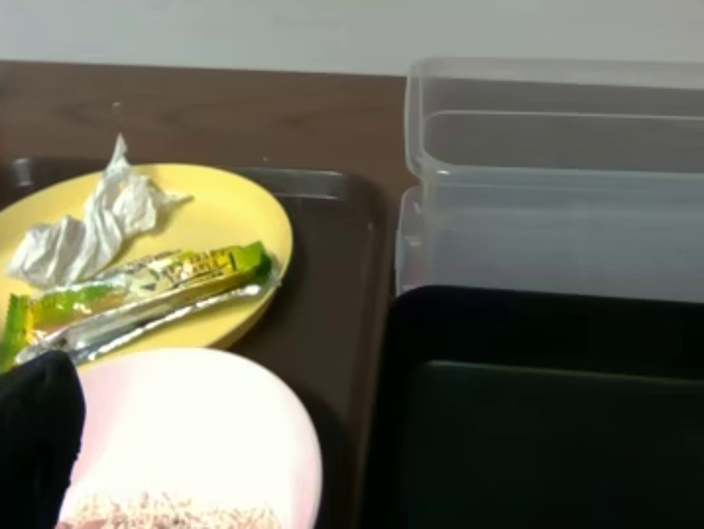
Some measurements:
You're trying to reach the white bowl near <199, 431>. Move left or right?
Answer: left
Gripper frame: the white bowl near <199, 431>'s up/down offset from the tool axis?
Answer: down by 12.7 cm
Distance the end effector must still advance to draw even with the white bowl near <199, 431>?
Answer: approximately 11.4 cm
